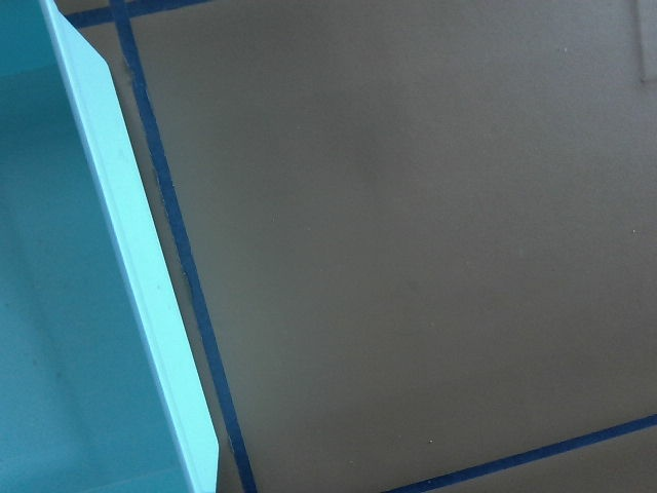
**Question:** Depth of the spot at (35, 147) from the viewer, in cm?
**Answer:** 32.7 centimetres.

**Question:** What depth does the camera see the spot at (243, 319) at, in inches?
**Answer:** 14.1 inches.

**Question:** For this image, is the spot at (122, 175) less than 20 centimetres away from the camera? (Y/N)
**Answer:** N.

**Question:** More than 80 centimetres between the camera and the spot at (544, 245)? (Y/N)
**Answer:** N.

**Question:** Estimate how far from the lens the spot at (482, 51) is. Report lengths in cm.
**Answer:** 35.1 centimetres.

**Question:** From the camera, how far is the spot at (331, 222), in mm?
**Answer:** 356 millimetres.

